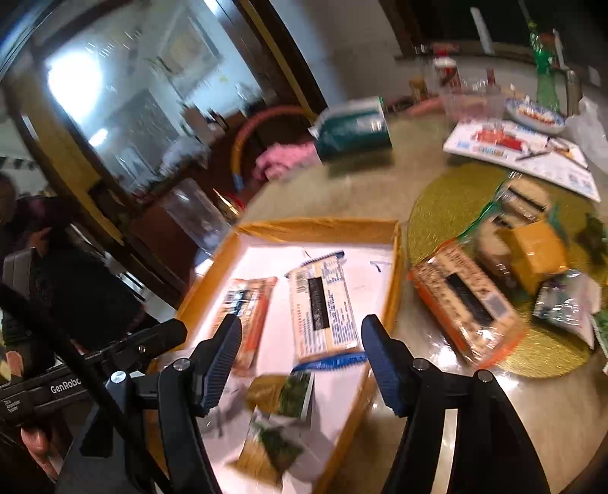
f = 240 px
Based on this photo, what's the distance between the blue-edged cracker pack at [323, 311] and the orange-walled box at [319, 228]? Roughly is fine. 101 mm
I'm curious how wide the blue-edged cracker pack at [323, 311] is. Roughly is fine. 54 mm
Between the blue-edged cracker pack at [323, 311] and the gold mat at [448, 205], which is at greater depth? the gold mat
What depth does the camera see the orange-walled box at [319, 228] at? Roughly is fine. 261 mm
